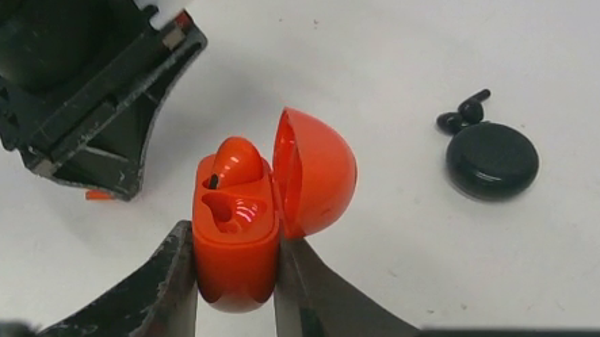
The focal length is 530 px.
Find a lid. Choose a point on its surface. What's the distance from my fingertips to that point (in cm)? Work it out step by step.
Where the fingertips would meet: pixel (238, 234), depth ≈ 14.9 cm
Lid: pixel (314, 168), depth ≈ 11.6 cm
Ahead = object depth - fingertip depth = 11.6 - 14.9 = -3.3 cm
Right of the fingertips ≈ 1.7 cm
Down from the fingertips ≈ -1.8 cm
Total distance = sqrt(ahead^2 + right^2 + down^2) = sqrt((-3.3)^2 + 1.7^2 + (-1.8)^2) = 4.1 cm
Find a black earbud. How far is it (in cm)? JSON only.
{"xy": [472, 113], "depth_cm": 32.9}
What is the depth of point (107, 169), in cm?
28.5
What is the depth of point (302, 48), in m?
0.397
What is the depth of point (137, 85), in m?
0.234
